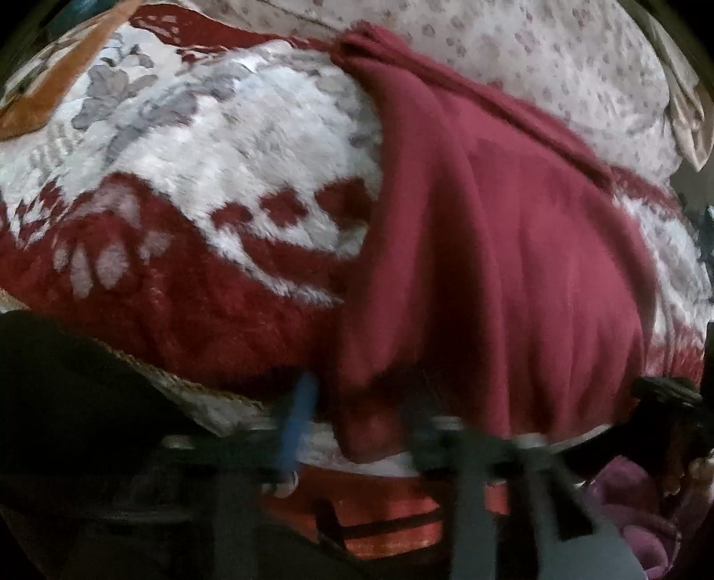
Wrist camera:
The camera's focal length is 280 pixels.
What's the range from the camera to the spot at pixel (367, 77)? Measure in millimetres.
179 mm
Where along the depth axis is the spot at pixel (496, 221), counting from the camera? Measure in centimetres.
14.3 cm
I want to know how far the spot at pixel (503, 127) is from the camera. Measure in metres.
0.211 m
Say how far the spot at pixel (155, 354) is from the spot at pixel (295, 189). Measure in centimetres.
11.3 cm
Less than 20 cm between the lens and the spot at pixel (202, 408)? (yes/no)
Yes
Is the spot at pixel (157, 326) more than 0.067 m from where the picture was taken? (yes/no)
Yes
